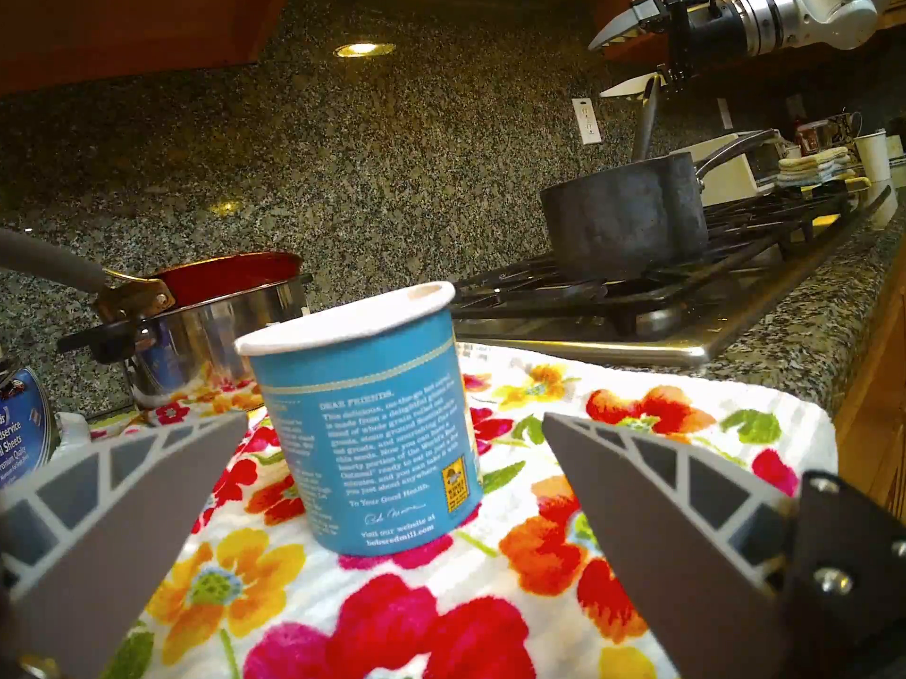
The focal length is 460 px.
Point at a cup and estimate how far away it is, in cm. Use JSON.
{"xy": [362, 389], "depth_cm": 14.3}
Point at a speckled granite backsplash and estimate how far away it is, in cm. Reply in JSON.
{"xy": [399, 168], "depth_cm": 81.2}
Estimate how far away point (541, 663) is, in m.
0.10
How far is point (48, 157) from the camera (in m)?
0.56
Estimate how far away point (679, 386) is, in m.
0.21
